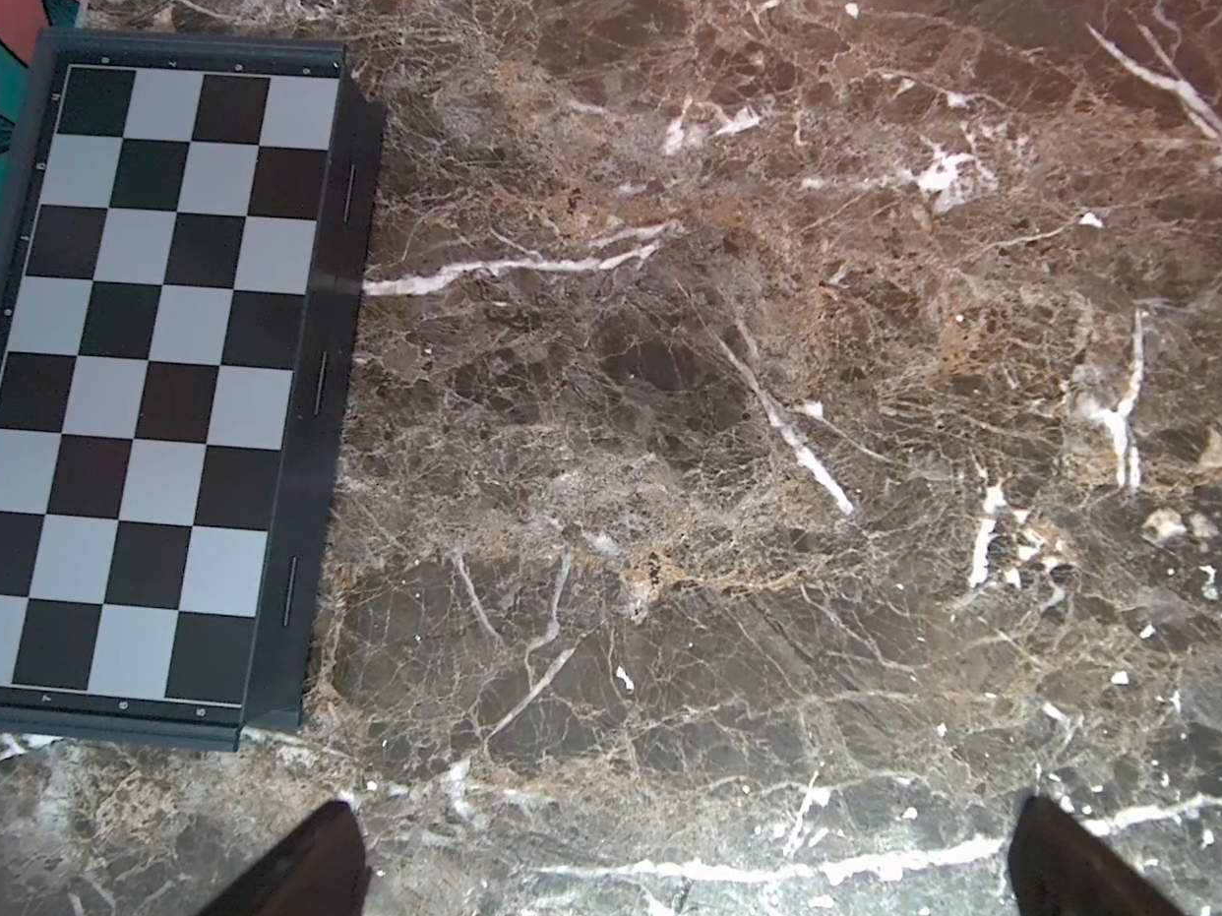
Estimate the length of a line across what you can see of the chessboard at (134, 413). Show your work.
Physical span ≈ 24.5 cm
Edge pixels: (88, 734), (188, 39)
Span in the image = √((188 - 88)² + (734 - 39)²) = 702 px
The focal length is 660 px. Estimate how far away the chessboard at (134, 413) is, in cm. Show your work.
Depth = focal length × physical span / span in the image = 660 × 24.5 / 702 = 23.0 cm
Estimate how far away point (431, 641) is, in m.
0.262
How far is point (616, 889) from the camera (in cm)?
24.7
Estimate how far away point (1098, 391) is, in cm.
27.1
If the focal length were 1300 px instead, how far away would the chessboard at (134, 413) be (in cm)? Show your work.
Depth = focal length × physical span / span in the image = 1300 × 24.5 / 702 = 45.4 cm
